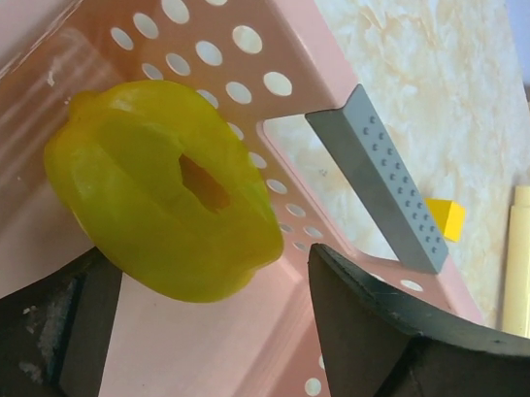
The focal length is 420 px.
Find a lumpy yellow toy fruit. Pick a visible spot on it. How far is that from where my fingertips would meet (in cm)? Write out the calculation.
Where the fingertips would meet: at (211, 254), depth ≈ 14.9 cm
Lumpy yellow toy fruit: at (162, 200), depth ≈ 11.2 cm
Forward = object depth − fingertip depth = 11.2 − 14.9 = -3.7 cm
Right of the fingertips ≈ -1.3 cm
Down from the fingertips ≈ -1.9 cm
Straight-line distance = √(forward² + right² + down²) = √((-3.7)² + (-1.3)² + (-1.9)²) = 4.4 cm
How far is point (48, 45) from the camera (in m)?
0.142
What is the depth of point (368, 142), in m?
0.129
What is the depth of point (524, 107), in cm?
41.4
